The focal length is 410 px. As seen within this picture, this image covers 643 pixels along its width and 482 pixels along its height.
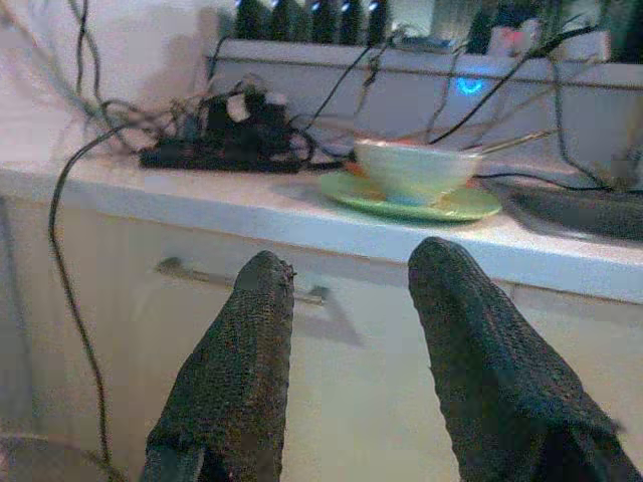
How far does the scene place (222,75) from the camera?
919mm

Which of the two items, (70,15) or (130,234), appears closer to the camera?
(130,234)

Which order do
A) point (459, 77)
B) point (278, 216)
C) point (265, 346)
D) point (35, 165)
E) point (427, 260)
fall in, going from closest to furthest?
point (265, 346), point (427, 260), point (278, 216), point (35, 165), point (459, 77)

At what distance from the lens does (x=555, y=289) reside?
14.59 inches

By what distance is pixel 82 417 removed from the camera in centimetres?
58.5

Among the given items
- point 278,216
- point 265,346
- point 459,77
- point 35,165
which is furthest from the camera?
point 459,77

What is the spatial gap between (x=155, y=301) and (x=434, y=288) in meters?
0.467

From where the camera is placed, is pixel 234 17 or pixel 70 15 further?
pixel 234 17

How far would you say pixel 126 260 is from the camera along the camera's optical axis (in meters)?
0.479

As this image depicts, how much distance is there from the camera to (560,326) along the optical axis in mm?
381

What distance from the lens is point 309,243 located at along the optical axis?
15.91 inches

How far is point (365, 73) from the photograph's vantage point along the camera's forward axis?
2.743ft

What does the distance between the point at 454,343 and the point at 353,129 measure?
2.747ft

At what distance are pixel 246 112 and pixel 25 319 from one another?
1.652 ft

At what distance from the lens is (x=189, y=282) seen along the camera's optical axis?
1.533 feet

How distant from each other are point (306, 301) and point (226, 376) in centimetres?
36.5

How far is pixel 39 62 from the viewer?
1.719 ft

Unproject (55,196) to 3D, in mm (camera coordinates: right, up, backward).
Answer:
(-302, 51, -454)

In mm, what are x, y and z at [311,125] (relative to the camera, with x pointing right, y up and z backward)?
(-28, 255, -891)

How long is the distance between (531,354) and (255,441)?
44mm

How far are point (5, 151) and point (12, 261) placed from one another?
0.454 ft

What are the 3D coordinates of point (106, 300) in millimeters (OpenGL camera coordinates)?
(-272, -75, -507)

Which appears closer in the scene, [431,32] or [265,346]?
[265,346]
